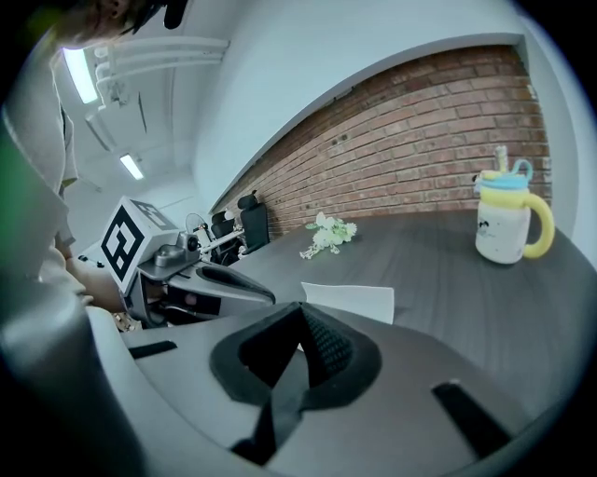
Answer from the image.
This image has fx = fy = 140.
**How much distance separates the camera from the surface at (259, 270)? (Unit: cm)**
Around 50.1 cm

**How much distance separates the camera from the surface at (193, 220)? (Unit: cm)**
Around 307.3 cm

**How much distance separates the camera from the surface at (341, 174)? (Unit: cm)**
Around 80.2 cm

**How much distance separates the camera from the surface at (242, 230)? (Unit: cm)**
Around 191.5 cm

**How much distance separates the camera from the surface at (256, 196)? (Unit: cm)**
Around 160.4 cm

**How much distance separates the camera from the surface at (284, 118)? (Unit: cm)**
Around 73.4 cm

